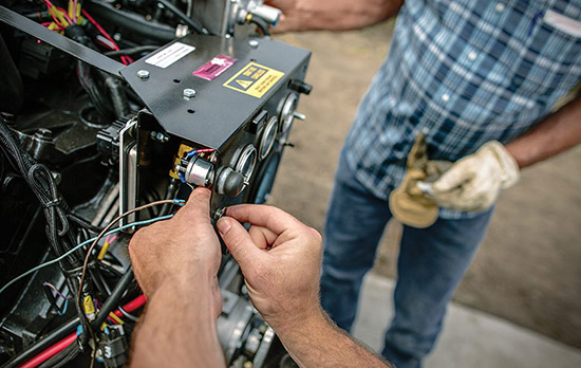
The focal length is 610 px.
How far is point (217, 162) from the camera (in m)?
0.575
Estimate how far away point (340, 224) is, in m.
1.167
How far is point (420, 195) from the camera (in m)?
1.012
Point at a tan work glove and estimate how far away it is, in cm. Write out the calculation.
Position in the image: (474, 179)
Edge pixels: (432, 200), (516, 161)
Size in the image = sqrt((516 - 432)**2 + (200 - 161)**2) = 93 px
Real size ~ 14.5 cm
Distance from the camera = focal length * real size / size in the image = 610 * 14.5 / 93 = 95.1 cm
